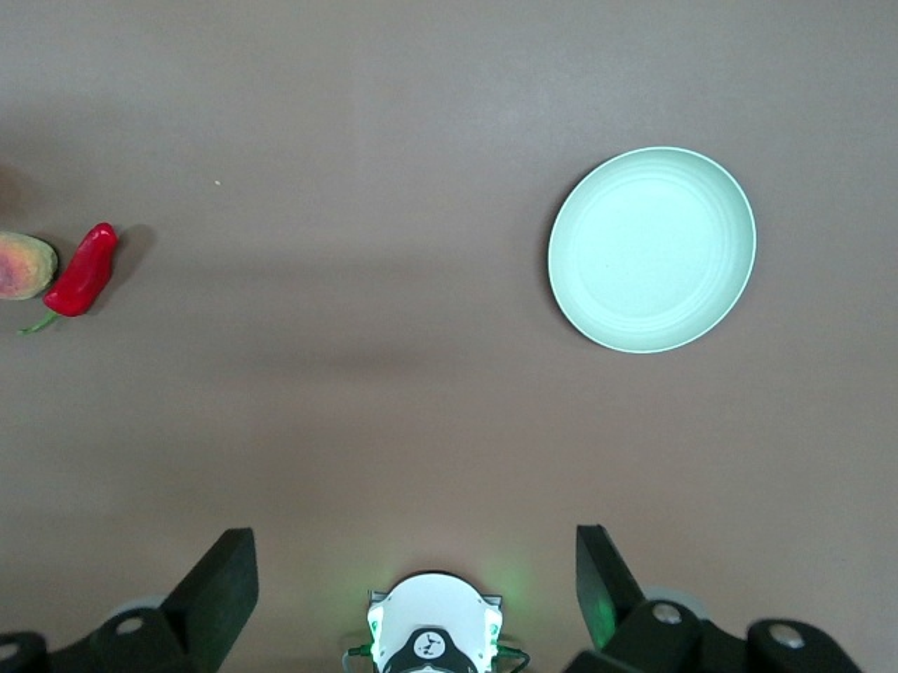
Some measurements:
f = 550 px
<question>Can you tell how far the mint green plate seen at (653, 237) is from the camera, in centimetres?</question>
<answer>59.9cm</answer>
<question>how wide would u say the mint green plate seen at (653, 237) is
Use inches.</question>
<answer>8.8in</answer>
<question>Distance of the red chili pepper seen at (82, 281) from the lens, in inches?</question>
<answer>23.7in</answer>
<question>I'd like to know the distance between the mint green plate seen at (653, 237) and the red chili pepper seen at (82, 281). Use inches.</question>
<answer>25.2in</answer>
